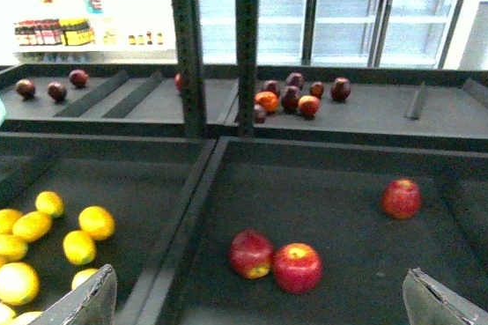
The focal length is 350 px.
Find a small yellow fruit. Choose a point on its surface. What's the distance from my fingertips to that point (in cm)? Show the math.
Where the fingertips would meet: at (258, 280), depth ≈ 10.0 cm
Small yellow fruit: at (96, 221), depth ≈ 71.1 cm
Forward = object depth - fingertip depth = 71.1 - 10.0 = 61.1 cm
Right of the fingertips ≈ -28.2 cm
Down from the fingertips ≈ 1.8 cm
Distance = √(forward² + right² + down²) = √(61.1² + (-28.2)² + 1.8²) = 67.3 cm
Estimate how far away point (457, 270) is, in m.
0.645
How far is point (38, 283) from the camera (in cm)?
61.7
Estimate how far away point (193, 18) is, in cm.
82.3
